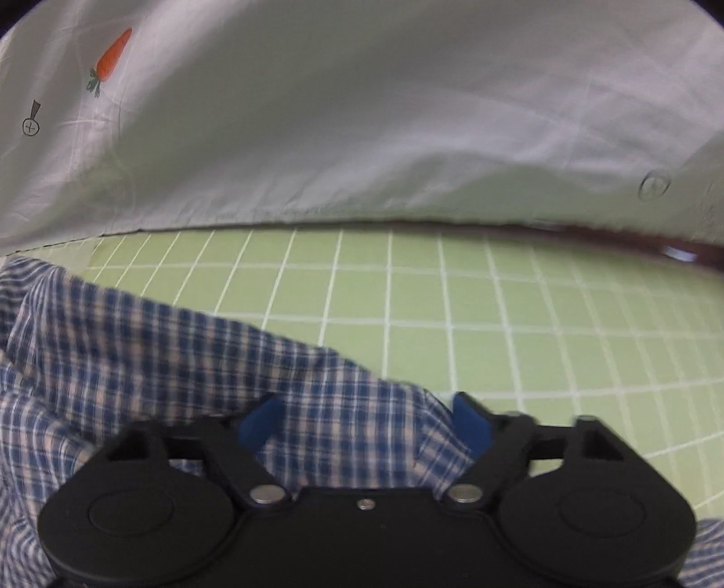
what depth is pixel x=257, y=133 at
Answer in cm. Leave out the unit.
21.0
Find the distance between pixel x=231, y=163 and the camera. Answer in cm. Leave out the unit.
23.0
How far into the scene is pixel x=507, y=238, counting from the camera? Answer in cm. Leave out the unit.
24.5
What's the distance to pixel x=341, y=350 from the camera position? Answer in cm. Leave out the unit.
18.4
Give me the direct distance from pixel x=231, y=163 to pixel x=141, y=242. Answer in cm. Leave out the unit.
11.9
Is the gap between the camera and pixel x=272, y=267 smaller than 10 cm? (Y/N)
N.
